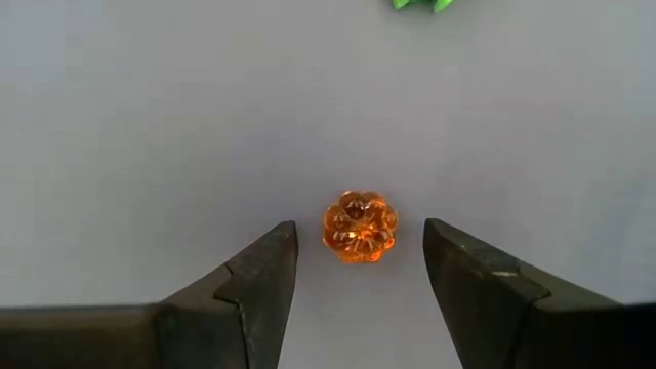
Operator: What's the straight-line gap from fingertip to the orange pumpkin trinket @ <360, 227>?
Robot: 0.5 inches
